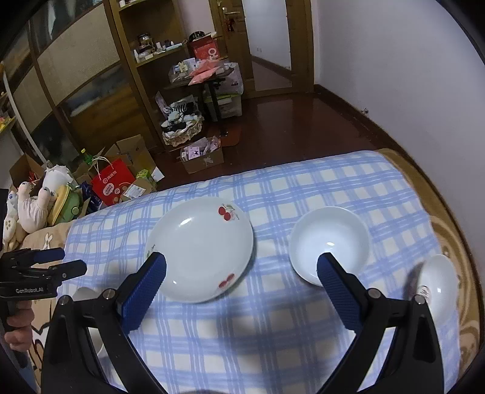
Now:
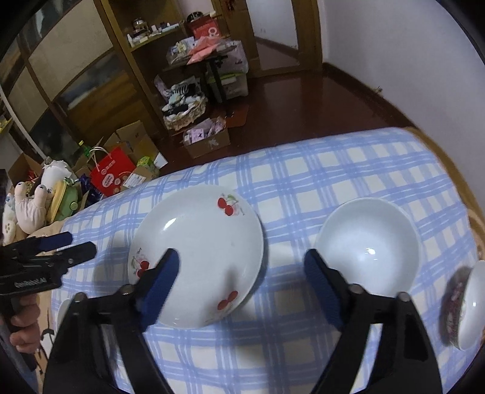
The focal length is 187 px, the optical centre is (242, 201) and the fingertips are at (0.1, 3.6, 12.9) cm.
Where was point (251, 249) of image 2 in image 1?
[243, 245]
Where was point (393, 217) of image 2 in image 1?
[351, 221]
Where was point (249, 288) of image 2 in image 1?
[241, 272]
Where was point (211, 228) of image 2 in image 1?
[213, 229]
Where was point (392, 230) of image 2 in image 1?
[350, 230]
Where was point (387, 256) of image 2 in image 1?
[346, 249]
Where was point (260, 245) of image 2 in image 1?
[251, 241]
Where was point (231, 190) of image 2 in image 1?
[229, 201]
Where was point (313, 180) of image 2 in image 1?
[291, 195]
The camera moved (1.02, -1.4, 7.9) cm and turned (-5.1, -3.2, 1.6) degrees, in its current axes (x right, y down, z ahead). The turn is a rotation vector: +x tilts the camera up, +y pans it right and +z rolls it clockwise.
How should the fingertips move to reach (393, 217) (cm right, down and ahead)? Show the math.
Match in image 1: (351, 221)
Lens distortion: too large to triangulate
Depth ≈ 14.1 cm
Right of the camera ≈ 15.1 cm
Down from the camera ≈ 1.6 cm
Offset = (right, down, depth) − fingertips = (15.1, 1.6, 14.1) − (0.1, 3.6, 12.9) = (15.0, -2.0, 1.2) cm
Is that point where the fingertips would close? no
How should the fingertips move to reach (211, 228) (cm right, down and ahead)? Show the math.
Match in image 1: (213, 229)
Lens distortion: small
Corrected for the turn = (213, 229) rotated by (5.1, 3.2, -1.6) degrees = (224, 213)
Shift in y = 213 − 228 = -15 px
Pixels from centre = 213 − 201 = 12 px
Depth = (focal length × move down − pixels from centre × move ahead) / shift = (187 × (-1.4) − 12 × 7.9) / (-15) = (-261.8 − 94.8) / (-15) = -356.6 / (-15) = 23.8 cm
Right of the camera ≈ -4.0 cm
Down from the camera ≈ 3.6 cm
Offset = (right, down, depth) − fingertips = (-4.0, 3.6, 23.8) − (0.1, 3.6, 12.9) = (-4.1, 0.0, 10.9) cm
Is that point where the fingertips would close? no
